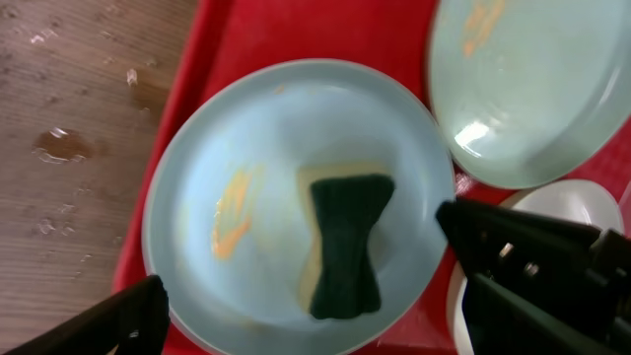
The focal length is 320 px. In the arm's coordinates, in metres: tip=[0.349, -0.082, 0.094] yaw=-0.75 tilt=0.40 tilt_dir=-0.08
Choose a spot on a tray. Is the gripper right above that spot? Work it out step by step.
Tray: at (250, 34)
Where the gripper would land: (260, 199)
Error right in the image ~ -0.003 m
Error up in the image ~ 0.091 m
Image right, in the arm's axes = (cos(yaw), sin(yaw)) = (cos(-0.75), sin(-0.75)) = (0.732, -0.682)
Image up, in the arm's axes = (-sin(yaw), cos(yaw)) = (0.682, 0.732)
Move = error right * image right + error up * image up = -0.003 * (0.732, -0.682) + 0.091 * (0.682, 0.732) = (0.060, 0.069) m
New position = tip + move = (0.349, -0.082) + (0.060, 0.069) = (0.409, -0.013) m
Distance to move = sqrt(0.060**2 + 0.069**2) = 0.091 m
Lined up (within 0.02 m)? 0.091 >= 0.02, so no
